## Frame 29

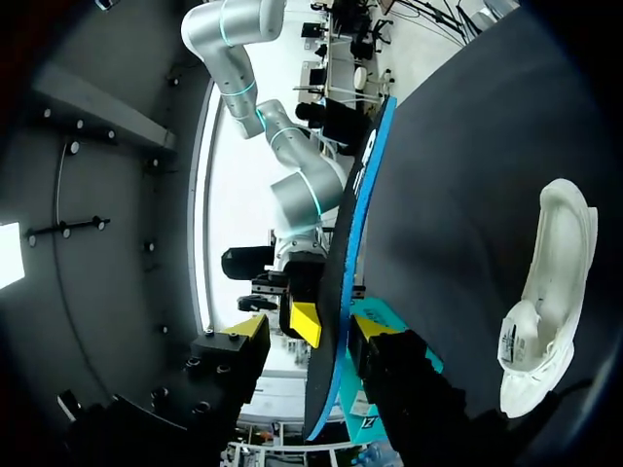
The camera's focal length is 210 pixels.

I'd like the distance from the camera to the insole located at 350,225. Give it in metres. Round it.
0.1 m
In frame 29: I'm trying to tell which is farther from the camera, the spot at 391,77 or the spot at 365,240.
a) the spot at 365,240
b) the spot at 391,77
b
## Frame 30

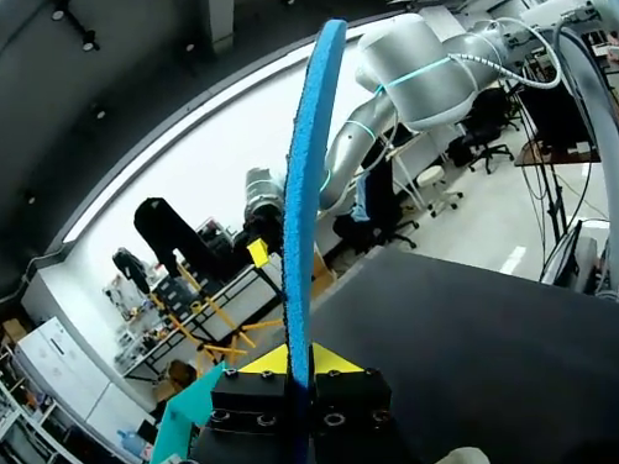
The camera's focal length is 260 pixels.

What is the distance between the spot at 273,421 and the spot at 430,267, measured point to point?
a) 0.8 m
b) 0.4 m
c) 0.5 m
a
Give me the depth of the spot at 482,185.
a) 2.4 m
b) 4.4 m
a
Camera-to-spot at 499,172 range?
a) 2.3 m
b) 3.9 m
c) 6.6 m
a
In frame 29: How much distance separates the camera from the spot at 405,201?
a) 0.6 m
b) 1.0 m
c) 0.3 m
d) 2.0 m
a
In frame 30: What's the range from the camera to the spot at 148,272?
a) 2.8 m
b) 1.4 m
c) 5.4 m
a
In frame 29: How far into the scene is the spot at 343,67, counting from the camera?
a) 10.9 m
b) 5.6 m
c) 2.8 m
c
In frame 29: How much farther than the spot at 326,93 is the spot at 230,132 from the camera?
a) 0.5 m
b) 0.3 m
a
